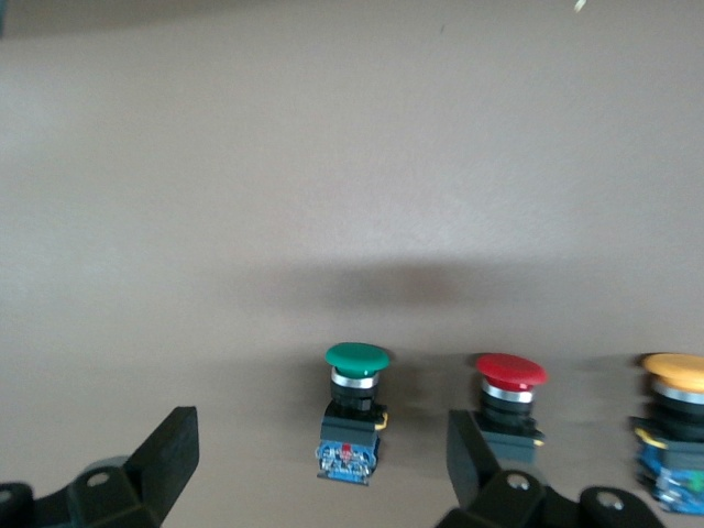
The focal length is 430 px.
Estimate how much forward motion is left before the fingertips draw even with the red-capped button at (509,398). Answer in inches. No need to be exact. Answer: ~3 inches
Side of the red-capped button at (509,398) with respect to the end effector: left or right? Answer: Right
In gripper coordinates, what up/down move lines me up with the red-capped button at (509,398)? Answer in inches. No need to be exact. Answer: 1 inch down
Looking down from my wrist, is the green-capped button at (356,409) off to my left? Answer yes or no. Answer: No
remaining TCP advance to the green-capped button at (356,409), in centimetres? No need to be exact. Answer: ~9 centimetres
